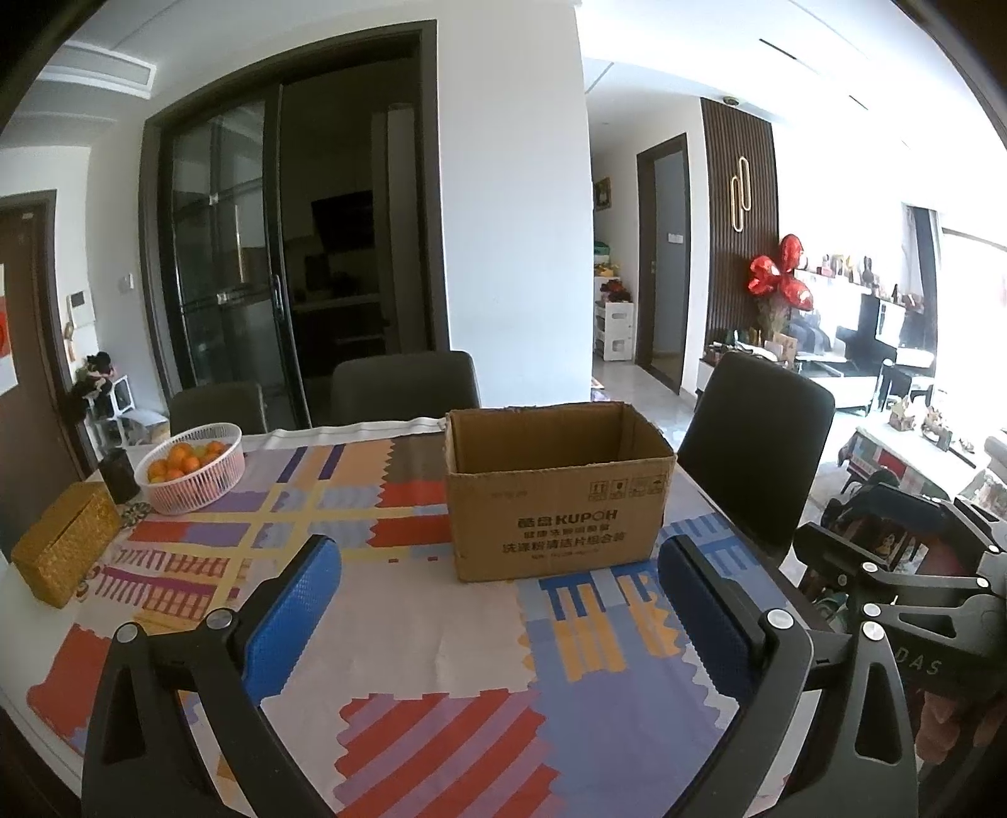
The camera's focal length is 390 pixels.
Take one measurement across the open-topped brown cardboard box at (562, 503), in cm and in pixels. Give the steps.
True span ≈ 20.5 cm
Edges: (556, 404), (567, 574)
Span in pixels = √((567 − 556)² + (574 − 404)²) = 170 px
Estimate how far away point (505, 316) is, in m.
1.493
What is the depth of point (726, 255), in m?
2.106
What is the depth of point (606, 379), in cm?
325.5
